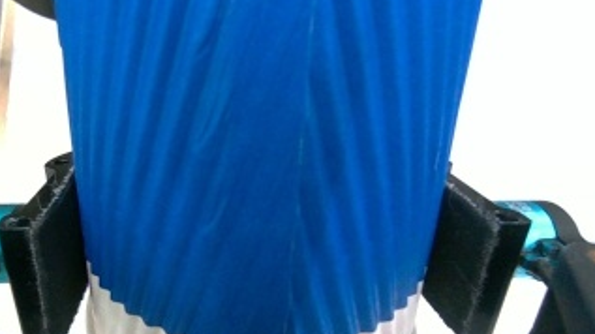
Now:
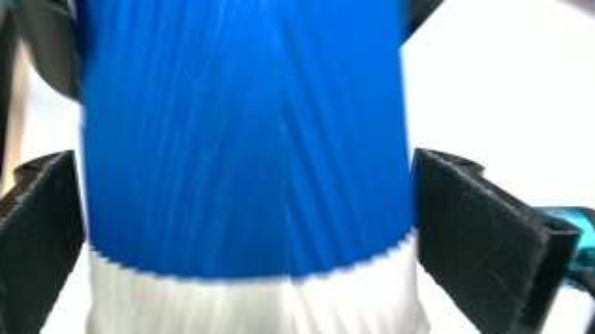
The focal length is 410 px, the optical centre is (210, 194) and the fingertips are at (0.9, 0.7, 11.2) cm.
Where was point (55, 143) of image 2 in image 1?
[41, 97]
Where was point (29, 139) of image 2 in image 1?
[13, 89]
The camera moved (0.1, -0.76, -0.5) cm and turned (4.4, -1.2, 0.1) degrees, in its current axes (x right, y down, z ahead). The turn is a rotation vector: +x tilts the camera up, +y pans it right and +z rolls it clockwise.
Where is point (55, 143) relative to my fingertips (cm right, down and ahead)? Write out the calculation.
In image 1: (41, 97)
Lens distortion: small, but the shift is too small to rely on once the turn is undone
Depth ~ 28.4 cm
Right of the camera = (x - centre x) * depth / focal length = (55 - 210) * 28.4 / 410 = -10.7 cm
Down from the camera = (y - centre y) * depth / focal length = (143 - 194) * 28.4 / 410 = -3.5 cm
From the fingertips = (right, down, depth) - fingertips = (-10.7, -3.5, 28.4) - (0.9, 0.7, 11.2) = (-11.6, -4.2, 17.2) cm
If I closed now, would that point be between the fingertips? no
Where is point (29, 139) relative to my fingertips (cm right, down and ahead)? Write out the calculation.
In image 1: (13, 89)
Lens distortion: small, but the shift is too small to rely on once the turn is undone
Depth ~ 28.8 cm
Right of the camera = (x - centre x) * depth / focal length = (29 - 210) * 28.8 / 410 = -12.7 cm
Down from the camera = (y - centre y) * depth / focal length = (139 - 194) * 28.8 / 410 = -3.9 cm
From the fingertips = (right, down, depth) - fingertips = (-12.7, -3.9, 28.8) - (0.9, 0.7, 11.2) = (-13.6, -4.6, 17.6) cm
If I closed now, would that point be between the fingertips? no
